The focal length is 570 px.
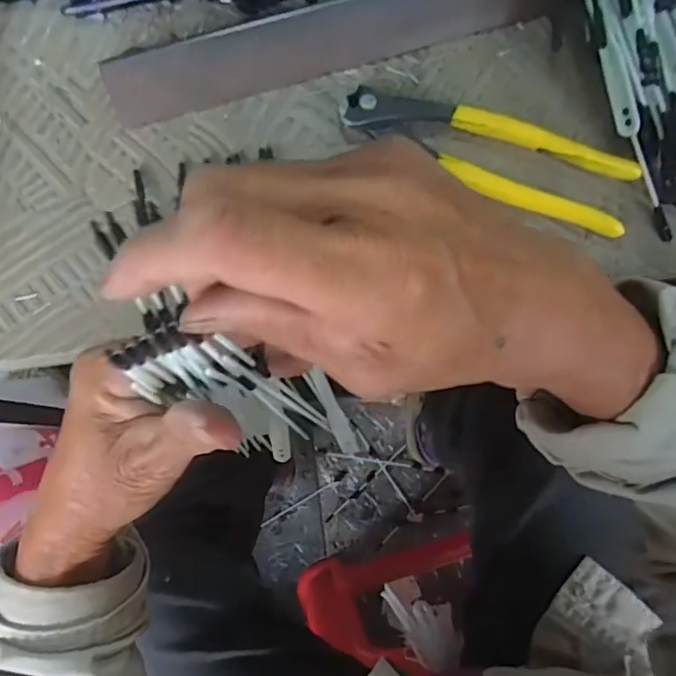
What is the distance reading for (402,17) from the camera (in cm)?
32.8

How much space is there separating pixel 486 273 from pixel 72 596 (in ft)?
0.679

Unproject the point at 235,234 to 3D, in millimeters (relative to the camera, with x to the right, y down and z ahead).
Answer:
(-22, -22, 121)

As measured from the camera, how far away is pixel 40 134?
0.333 metres

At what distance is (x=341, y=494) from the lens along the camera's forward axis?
105.6 centimetres

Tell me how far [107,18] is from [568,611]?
1.722 feet

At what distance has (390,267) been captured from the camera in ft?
0.413

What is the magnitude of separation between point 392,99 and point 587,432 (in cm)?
21.8

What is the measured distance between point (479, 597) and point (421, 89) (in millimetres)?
421

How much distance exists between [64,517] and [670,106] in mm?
345

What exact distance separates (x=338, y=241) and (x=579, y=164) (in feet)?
0.796

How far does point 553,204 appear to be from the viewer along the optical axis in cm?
31.3

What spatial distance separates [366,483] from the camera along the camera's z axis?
1.060 m

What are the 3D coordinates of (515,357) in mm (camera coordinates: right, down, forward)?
(50, 6, 161)

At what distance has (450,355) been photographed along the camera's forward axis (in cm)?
14.6

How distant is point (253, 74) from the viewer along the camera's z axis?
0.332m

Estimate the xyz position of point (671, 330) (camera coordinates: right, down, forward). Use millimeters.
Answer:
(116, -3, 198)

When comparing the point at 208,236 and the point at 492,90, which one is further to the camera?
the point at 492,90

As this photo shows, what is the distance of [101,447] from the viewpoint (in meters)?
0.216

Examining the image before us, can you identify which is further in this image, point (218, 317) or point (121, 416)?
point (121, 416)

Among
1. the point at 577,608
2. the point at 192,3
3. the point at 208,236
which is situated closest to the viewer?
the point at 208,236

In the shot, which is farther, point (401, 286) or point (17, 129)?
point (17, 129)

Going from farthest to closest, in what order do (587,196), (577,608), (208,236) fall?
(577,608), (587,196), (208,236)
